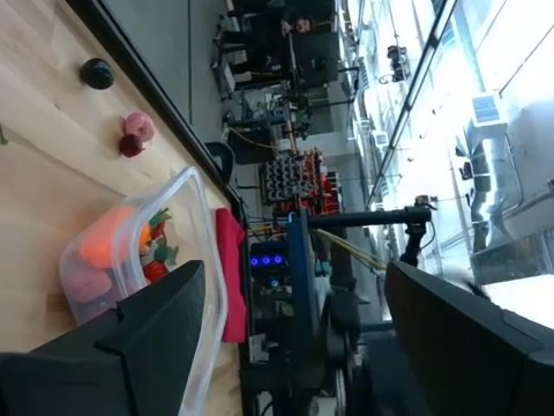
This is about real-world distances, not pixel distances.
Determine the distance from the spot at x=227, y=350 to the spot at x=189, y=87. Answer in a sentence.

In the real scene, the spot at x=227, y=350 and the spot at x=189, y=87 are separated by 2.99 m, point to point.

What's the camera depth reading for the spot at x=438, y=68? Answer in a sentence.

The depth of the spot at x=438, y=68 is 4.28 m.

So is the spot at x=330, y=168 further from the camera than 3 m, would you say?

yep

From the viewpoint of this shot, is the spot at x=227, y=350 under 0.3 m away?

nope

